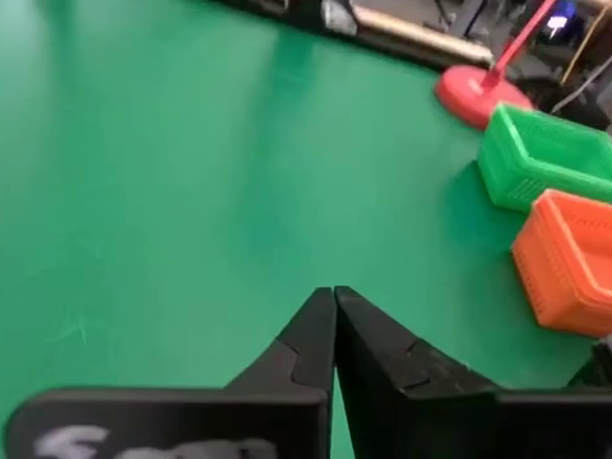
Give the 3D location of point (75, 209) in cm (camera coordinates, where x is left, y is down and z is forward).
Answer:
(16.7, -1.4, 29.2)

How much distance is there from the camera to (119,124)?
1.193 feet

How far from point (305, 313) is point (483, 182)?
0.455m

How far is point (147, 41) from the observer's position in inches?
18.40

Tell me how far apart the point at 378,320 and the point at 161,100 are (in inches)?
15.29

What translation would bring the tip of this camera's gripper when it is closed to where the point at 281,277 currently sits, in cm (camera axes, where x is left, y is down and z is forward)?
(2.5, 1.7, 20.1)

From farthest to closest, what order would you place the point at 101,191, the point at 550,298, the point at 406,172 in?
1. the point at 406,172
2. the point at 550,298
3. the point at 101,191

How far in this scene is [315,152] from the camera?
426 mm

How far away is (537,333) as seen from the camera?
0.354 metres

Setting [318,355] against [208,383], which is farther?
[208,383]

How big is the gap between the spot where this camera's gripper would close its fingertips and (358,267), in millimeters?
235

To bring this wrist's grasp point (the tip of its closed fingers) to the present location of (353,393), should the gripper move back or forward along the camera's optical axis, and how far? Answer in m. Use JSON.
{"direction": "back", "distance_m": 0.027}

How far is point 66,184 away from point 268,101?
0.237 m

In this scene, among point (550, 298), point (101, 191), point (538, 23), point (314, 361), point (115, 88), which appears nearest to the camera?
point (314, 361)

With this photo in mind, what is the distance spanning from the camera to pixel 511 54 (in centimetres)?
57.0

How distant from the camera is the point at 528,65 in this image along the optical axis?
3.314 meters

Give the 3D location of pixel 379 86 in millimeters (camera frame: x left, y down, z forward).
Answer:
(-100, -196, 569)

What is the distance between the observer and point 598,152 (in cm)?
48.8

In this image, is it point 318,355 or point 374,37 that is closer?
point 318,355

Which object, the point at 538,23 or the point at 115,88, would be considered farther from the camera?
the point at 538,23

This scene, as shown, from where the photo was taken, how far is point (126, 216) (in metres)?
0.302

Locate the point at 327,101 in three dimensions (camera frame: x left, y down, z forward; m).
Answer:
(-0.025, -0.155, 0.501)

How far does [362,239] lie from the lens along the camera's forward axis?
0.364 m

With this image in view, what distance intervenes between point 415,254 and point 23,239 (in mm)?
304

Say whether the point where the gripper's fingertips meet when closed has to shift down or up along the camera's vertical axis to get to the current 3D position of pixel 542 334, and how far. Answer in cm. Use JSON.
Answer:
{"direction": "down", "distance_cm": 7.0}

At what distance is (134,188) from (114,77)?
157mm

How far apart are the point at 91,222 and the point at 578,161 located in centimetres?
53.3
